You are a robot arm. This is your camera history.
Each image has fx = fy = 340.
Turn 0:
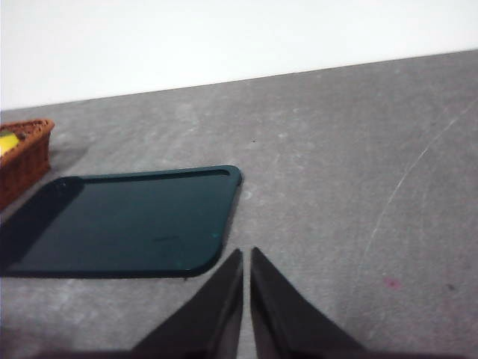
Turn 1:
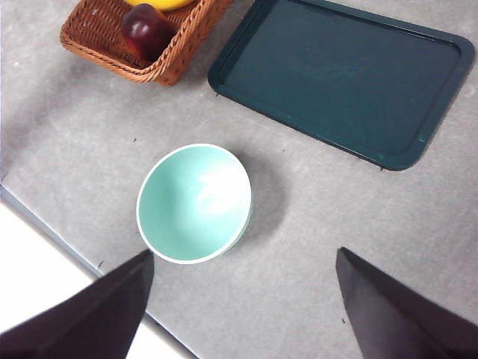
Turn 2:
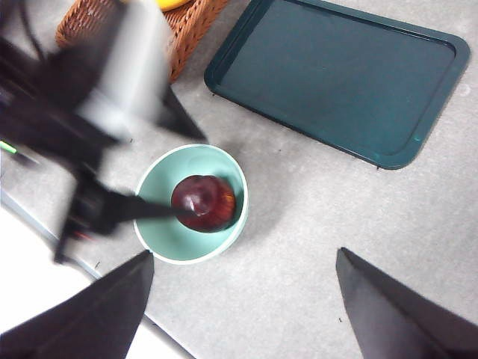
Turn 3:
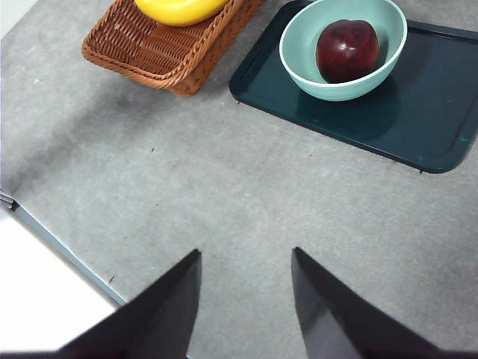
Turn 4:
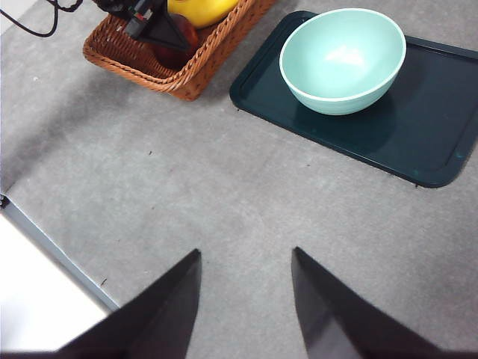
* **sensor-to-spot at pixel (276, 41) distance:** 44 centimeters
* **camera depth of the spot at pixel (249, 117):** 41 centimeters
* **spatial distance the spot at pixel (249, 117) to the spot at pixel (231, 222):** 13 centimeters
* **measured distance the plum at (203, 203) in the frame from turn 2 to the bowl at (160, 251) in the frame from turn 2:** 7 centimeters
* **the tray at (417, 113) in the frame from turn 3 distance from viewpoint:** 33 centimeters
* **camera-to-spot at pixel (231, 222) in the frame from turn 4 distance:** 35 centimeters
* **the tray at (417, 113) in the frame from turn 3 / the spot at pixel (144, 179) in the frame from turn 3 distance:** 31 centimeters
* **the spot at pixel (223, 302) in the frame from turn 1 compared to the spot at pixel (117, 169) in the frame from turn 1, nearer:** the spot at pixel (223, 302) in the frame from turn 1
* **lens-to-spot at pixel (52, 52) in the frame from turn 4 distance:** 58 centimeters
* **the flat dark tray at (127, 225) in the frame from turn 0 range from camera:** 35 centimeters
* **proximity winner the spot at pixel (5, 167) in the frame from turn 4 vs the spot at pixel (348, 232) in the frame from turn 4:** the spot at pixel (348, 232) in the frame from turn 4
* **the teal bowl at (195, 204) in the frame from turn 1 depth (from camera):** 39 centimeters
